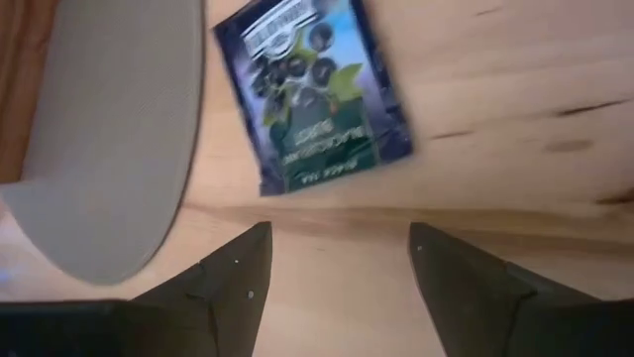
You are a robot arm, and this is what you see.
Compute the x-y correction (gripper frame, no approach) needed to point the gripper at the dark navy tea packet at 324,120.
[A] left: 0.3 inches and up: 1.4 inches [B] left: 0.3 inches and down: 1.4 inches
A

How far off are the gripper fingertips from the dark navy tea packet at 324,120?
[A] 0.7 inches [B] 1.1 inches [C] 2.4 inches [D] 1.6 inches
D

